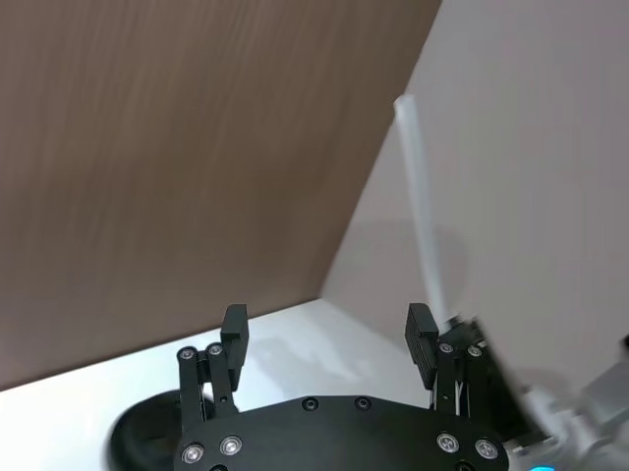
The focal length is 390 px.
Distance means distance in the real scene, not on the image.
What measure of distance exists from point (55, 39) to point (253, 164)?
26.0cm

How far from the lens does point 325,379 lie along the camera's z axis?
0.59m

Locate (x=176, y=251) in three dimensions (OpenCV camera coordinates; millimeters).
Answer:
(-166, 17, 468)

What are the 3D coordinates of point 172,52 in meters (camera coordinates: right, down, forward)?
(-0.128, -0.168, 0.348)

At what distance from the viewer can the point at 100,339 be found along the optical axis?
0.44 m

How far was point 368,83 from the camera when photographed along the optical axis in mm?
644

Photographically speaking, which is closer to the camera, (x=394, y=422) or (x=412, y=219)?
(x=394, y=422)

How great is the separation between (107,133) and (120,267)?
0.483 ft

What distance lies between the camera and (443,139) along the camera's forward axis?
2.407 ft

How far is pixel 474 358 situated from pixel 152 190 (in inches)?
14.03

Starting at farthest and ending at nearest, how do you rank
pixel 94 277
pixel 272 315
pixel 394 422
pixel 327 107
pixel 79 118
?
pixel 272 315, pixel 327 107, pixel 94 277, pixel 79 118, pixel 394 422

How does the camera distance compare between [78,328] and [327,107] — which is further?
[327,107]

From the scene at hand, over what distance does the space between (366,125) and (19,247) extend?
55.8cm

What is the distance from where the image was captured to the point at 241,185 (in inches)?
20.01

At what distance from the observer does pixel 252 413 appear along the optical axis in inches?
4.57

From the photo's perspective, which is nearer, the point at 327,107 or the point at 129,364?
the point at 129,364

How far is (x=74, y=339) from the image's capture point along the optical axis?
0.41 m

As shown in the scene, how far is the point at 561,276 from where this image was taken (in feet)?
2.13

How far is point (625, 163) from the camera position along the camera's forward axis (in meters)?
0.58

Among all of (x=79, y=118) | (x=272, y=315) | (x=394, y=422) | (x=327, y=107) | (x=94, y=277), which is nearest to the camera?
(x=394, y=422)

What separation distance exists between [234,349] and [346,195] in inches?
25.42

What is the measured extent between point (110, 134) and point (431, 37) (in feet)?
2.07

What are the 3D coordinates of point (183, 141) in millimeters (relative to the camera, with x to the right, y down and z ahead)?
(-136, -100, 402)
